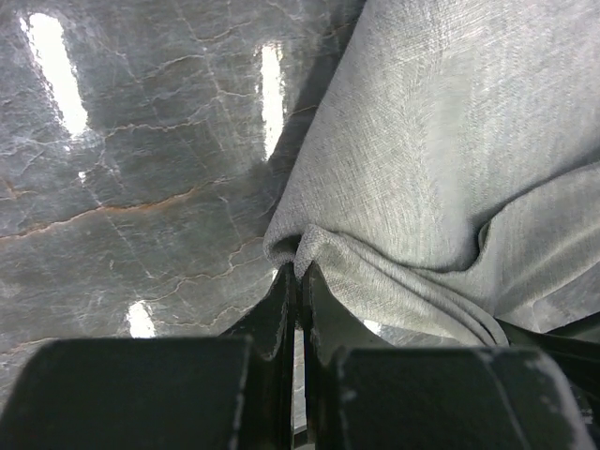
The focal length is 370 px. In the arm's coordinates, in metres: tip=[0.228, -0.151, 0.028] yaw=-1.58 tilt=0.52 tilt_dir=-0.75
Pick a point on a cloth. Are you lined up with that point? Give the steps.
Cloth: pixel (441, 199)
Spot straight below the gripper: (294, 261)
Error right in the picture ≈ 0.078 m
Error up in the picture ≈ 0.014 m
Picture right, in the arm's axes = (cos(yaw), sin(yaw)) = (cos(-1.58), sin(-1.58)) = (-0.009, -1.000)
Picture up, in the arm's axes = (-sin(yaw), cos(yaw)) = (1.000, -0.009)
Move = error right × picture right + error up × picture up = 0.078 × (-0.009, -1.000) + 0.014 × (1.000, -0.009) = (0.013, -0.078) m
Goal = tip + move = (0.228, -0.151) + (0.013, -0.078) = (0.241, -0.229) m
Length of the move = √(0.013² + (-0.078)²) = 0.079 m
Lined up (within 0.02 m)? 0.079 ≥ 0.02, so no
